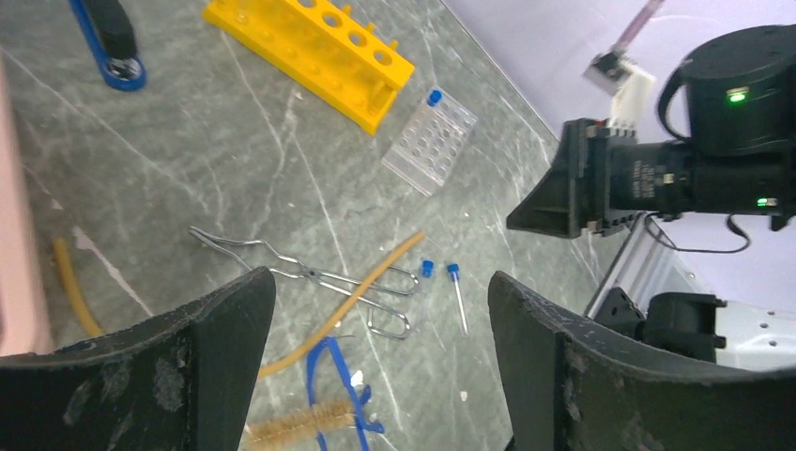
Which way should I jog the tool to line it up with the pink tub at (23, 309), left or right? Tell me briefly.
That's left.
How far does the yellow holed rack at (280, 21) sit to either side of the jaws? Roughly is fine. Tell me briefly.
136 millimetres left or so.
Estimate how far from the lens the pink tub is. Roughly is fine. Tell me briefly.
I'd estimate 190 millimetres.
In this picture, how far from the camera is the yellow holed rack? Roughly is fine. Tell me briefly.
475 millimetres, roughly.
